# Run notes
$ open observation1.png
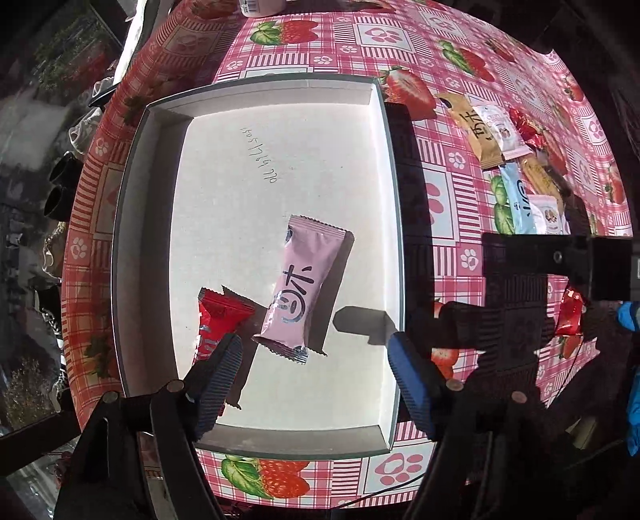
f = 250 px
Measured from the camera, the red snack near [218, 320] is 15.3 cm away.
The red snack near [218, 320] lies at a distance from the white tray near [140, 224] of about 10.6 cm.
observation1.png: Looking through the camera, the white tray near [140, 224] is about 16.2 cm away.
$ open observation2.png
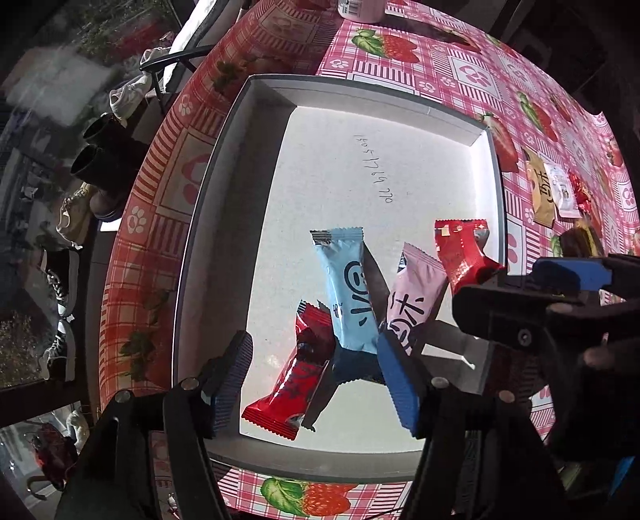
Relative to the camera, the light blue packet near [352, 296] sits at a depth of 14.5 cm.
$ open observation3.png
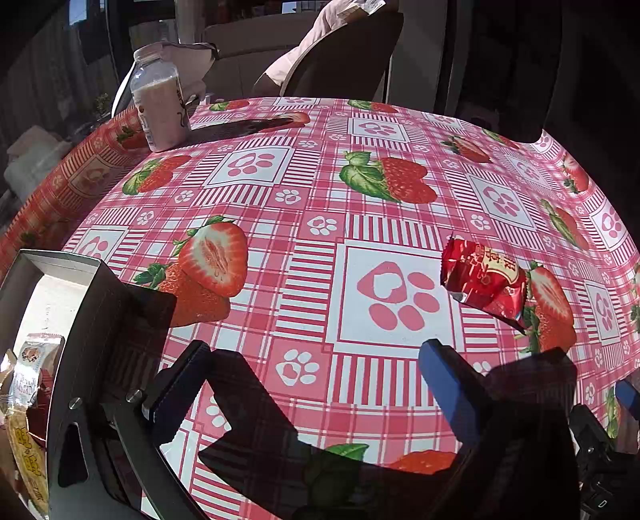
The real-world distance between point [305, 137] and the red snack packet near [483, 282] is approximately 22.8 cm.
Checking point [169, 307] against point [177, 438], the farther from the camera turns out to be point [169, 307].
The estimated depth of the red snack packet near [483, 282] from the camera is 11.1 cm.
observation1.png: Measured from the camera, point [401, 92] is 17.8 cm away.
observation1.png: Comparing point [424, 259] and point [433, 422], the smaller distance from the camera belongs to point [433, 422].
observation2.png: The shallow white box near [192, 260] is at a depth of 13.7 cm.
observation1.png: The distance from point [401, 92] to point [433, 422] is 25.3 cm.
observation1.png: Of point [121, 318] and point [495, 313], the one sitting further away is point [495, 313].
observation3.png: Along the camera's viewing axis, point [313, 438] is 8.8 cm out.
